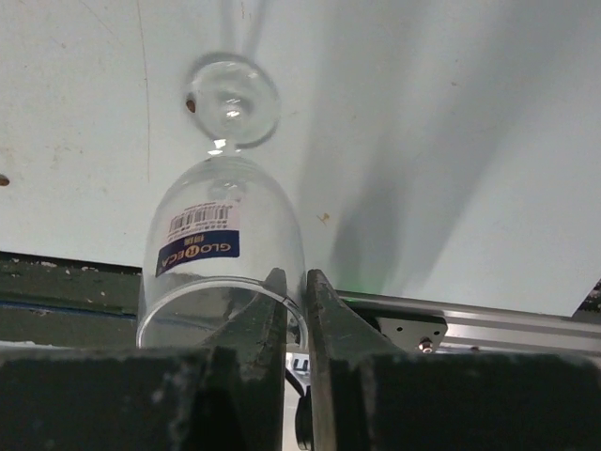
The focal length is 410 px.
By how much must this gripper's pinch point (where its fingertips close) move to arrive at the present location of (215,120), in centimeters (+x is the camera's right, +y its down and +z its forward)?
(-6.2, -9.6, 15.3)

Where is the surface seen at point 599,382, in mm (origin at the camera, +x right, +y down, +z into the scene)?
(25, 13, 33)

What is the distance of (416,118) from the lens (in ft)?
0.99

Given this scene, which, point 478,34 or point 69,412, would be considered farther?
point 478,34

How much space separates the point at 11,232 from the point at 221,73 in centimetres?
24.4

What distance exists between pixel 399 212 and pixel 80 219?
278mm

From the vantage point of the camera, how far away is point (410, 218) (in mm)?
353

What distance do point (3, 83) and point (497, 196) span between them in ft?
1.28

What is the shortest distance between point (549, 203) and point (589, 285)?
0.12 m

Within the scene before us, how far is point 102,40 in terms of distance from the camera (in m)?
0.27

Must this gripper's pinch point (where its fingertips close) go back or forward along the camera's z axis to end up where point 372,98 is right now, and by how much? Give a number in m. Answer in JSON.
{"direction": "forward", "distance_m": 0.144}

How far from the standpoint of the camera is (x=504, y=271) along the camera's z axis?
15.30 inches

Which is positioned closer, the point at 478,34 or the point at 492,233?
the point at 478,34

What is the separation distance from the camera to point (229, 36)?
0.883 feet

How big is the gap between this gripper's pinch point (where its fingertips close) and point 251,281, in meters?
0.03

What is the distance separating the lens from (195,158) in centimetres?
31.9

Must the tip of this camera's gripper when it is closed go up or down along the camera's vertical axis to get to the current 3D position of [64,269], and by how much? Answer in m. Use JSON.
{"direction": "down", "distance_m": 0.023}

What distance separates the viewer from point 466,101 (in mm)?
295

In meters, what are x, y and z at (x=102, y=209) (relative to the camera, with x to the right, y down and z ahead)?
(-0.170, -0.014, 0.345)

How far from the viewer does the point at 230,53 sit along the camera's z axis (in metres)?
0.28

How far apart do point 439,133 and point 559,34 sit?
0.10 meters

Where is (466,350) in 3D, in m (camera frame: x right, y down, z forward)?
(0.186, 0.141, 0.454)

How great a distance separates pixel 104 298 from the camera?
400 millimetres

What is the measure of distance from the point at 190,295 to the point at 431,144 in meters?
0.25

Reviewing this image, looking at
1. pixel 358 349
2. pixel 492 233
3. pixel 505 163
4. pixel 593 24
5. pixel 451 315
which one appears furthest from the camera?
pixel 451 315

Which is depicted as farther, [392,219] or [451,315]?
[451,315]

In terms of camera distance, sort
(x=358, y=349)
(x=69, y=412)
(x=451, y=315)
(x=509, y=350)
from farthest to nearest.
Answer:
(x=509, y=350), (x=451, y=315), (x=358, y=349), (x=69, y=412)
